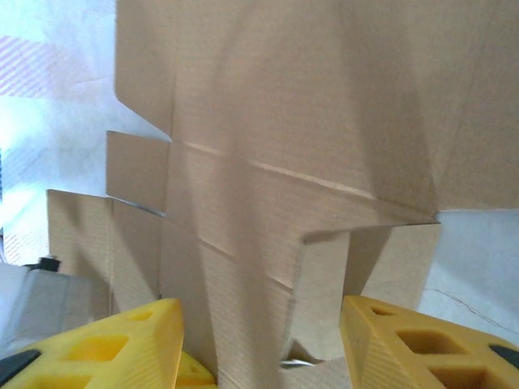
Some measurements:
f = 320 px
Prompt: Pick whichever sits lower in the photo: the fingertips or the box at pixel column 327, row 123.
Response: the fingertips

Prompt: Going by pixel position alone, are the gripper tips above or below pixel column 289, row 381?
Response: above

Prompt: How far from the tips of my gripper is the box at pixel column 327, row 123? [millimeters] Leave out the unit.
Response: 74

